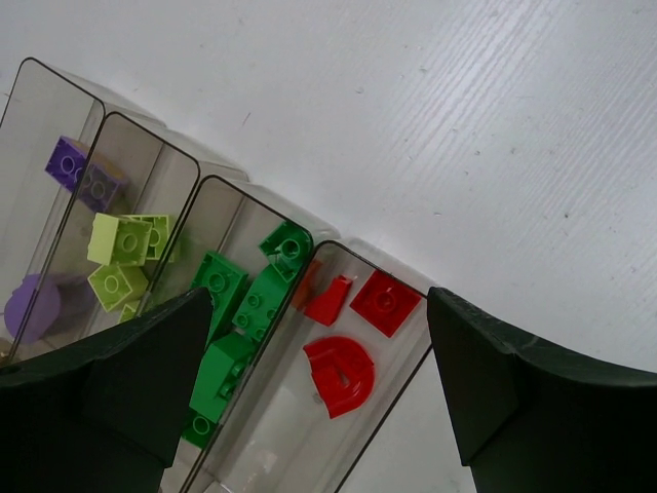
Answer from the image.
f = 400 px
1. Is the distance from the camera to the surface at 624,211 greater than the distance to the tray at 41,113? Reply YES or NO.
NO.
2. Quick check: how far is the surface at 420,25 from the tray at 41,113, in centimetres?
30.3 cm.
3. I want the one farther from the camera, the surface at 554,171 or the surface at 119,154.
The surface at 119,154.
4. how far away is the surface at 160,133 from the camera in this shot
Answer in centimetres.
25.0 cm.
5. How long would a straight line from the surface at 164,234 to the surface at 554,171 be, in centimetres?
25.2 cm.
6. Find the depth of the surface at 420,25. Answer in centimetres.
24.4 cm.
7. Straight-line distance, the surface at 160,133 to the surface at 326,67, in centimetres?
11.5 cm.
